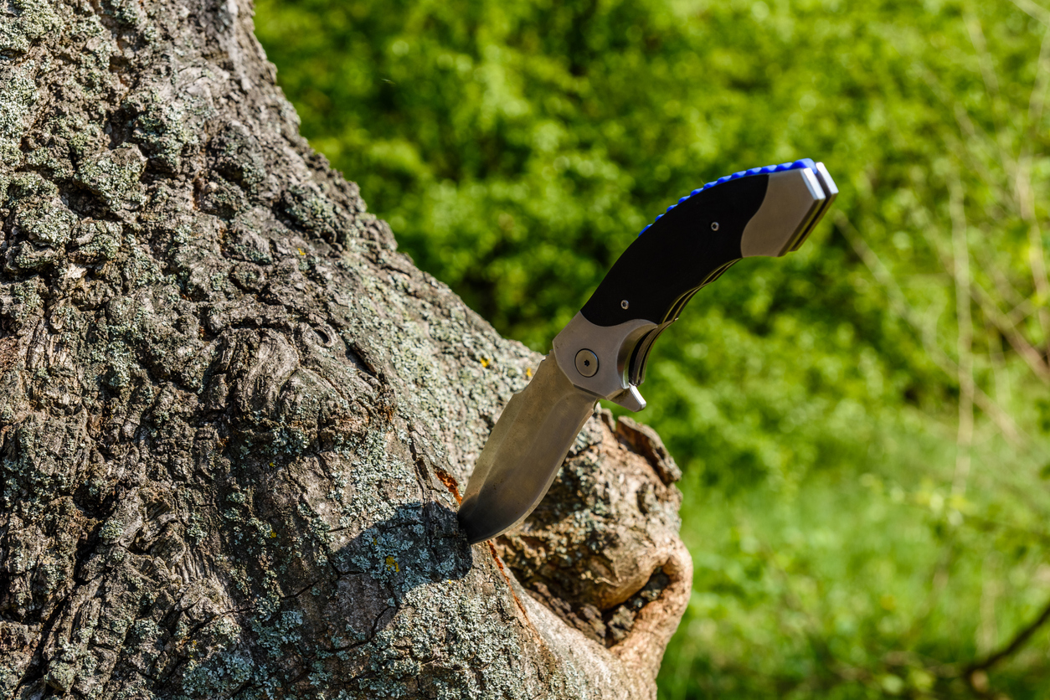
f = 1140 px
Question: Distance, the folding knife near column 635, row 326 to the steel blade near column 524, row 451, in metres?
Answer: About 0.073 metres.

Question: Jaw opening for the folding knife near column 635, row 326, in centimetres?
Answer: It's about 3.0 centimetres across.

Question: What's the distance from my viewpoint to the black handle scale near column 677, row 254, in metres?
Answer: Its depth is about 0.419 metres.

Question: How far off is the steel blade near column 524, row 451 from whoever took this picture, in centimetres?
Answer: I'd estimate 46.4 centimetres.

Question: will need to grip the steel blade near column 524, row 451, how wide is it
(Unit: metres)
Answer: Maybe 0.030 metres.

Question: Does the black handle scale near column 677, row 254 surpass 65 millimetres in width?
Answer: no

